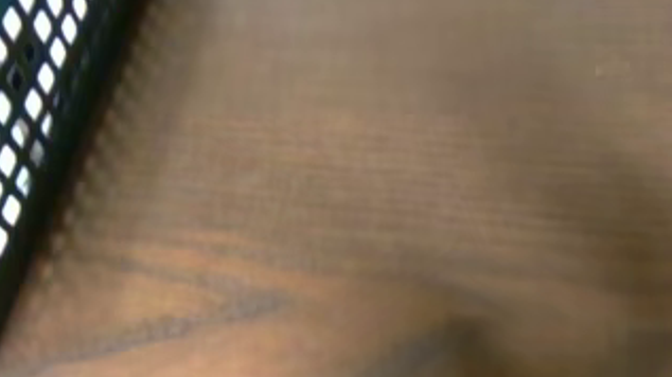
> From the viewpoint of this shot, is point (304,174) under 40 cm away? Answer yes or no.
Yes.
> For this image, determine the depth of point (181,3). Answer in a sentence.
Seen from the camera, point (181,3) lies at a depth of 35.0 cm.
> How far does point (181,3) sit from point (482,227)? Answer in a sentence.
A straight line from point (482,227) to point (181,3) would be 18.3 cm long.
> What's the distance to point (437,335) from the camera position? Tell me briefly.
The depth at point (437,335) is 25.8 cm.
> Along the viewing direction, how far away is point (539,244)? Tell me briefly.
Point (539,244) lies at roughly 27.2 cm from the camera.
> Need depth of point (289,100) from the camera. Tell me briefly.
Looking through the camera, point (289,100) is about 31.7 cm away.
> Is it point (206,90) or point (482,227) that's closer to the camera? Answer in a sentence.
Between point (206,90) and point (482,227), the lens is nearest to point (482,227).
